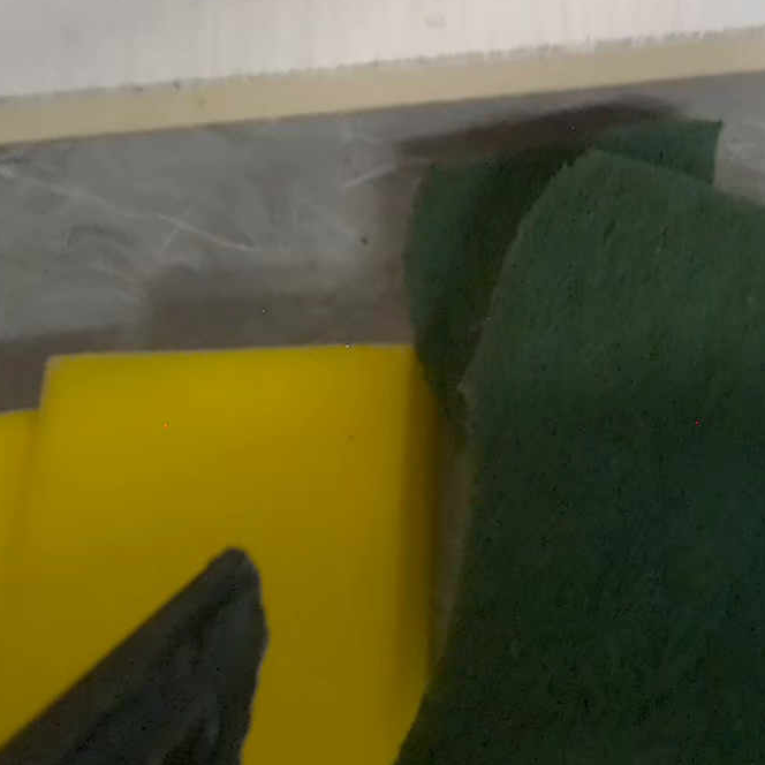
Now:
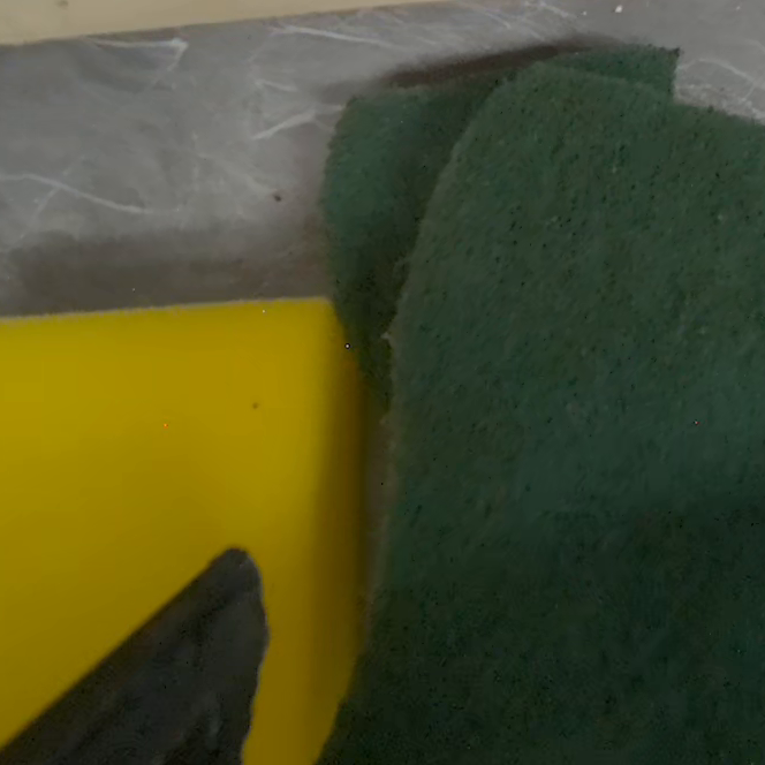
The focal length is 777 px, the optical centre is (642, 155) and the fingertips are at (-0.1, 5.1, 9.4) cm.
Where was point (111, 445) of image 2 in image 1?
[233, 465]
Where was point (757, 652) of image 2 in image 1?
out of view
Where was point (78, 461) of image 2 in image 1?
[207, 477]
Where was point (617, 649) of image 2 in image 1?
[650, 668]
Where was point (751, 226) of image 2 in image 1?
out of view
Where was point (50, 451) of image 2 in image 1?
[185, 467]
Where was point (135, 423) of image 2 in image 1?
[252, 447]
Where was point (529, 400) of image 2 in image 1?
[580, 452]
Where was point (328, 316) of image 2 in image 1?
[411, 359]
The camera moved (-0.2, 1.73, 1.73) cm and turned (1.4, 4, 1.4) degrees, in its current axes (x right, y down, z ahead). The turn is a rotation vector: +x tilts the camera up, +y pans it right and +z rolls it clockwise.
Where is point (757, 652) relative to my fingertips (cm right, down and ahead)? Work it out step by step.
Match in image 1: out of view, so can't triangulate
Depth ≈ 10.1 cm
Right of the camera ≈ 1.5 cm
Down from the camera ≈ 6.1 cm
From the fingertips = (right, down, depth) - fingertips = (1.5, 6.1, 10.1) - (-0.1, 5.1, 9.4) = (1.6, 1.0, 0.7) cm
Between the fingers? maybe
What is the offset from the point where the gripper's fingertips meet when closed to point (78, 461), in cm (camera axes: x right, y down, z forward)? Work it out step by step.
Match in image 1: (207, 477)
Lens distortion: small, but non-square pixels can throw off triangulation
Depth ≈ 12.0 cm
Right of the camera ≈ -8.7 cm
Down from the camera ≈ 4.4 cm
From the fingertips = (right, down, depth) - fingertips = (-8.7, 4.4, 12.0) - (-0.1, 5.1, 9.4) = (-8.6, -0.7, 2.6) cm
Between the fingers? no
